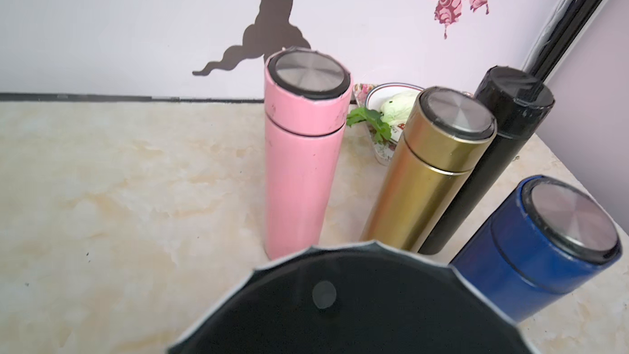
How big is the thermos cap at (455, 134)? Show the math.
Physical span ≈ 5.8 cm
Endpoints: (411, 112), (485, 149)
Span in pixels = sqrt((485 - 411)^2 + (149 - 112)^2) = 83 px
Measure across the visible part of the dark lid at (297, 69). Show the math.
Physical span ≈ 5.7 cm
Endpoints: (269, 60), (348, 87)
Span in pixels = sqrt((348 - 269)^2 + (87 - 60)^2) = 83 px
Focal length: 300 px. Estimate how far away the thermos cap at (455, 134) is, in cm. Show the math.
Distance from the camera = focal length * physical span / span in pixels = 300 * 5.8 / 83 = 21.0 cm
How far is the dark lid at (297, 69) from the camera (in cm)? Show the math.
Distance from the camera = focal length * physical span / span in pixels = 300 * 5.7 / 83 = 20.6 cm
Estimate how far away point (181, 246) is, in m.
0.349
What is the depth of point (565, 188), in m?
0.191
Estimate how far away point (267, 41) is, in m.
0.512
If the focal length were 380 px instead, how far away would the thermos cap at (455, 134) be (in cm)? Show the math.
Distance from the camera = focal length * physical span / span in pixels = 380 * 5.8 / 83 = 26.6 cm
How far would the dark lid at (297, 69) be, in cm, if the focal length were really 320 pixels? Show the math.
Distance from the camera = focal length * physical span / span in pixels = 320 * 5.7 / 83 = 22.0 cm
